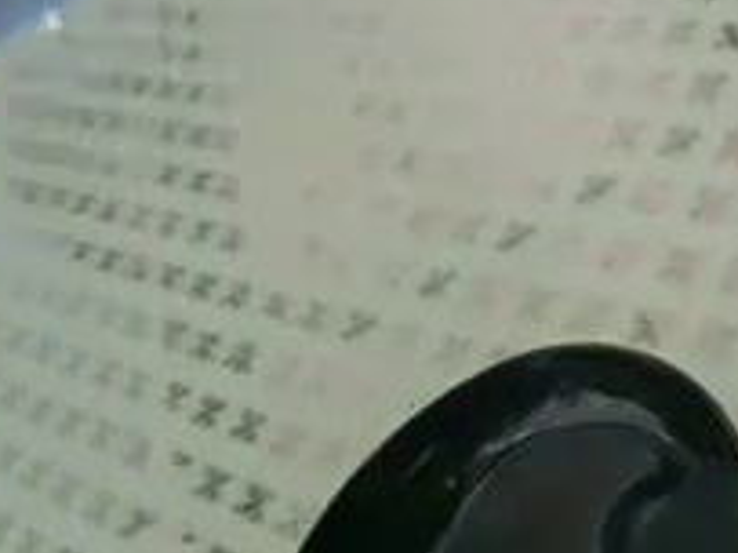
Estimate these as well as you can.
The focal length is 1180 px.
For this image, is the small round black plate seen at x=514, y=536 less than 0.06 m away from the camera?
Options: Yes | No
No

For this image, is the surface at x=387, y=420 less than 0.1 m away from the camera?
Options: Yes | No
No

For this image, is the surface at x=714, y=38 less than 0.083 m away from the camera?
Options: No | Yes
No

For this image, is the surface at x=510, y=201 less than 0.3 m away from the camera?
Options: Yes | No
Yes

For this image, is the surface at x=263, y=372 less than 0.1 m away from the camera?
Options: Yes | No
No

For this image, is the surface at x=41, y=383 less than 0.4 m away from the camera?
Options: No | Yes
Yes

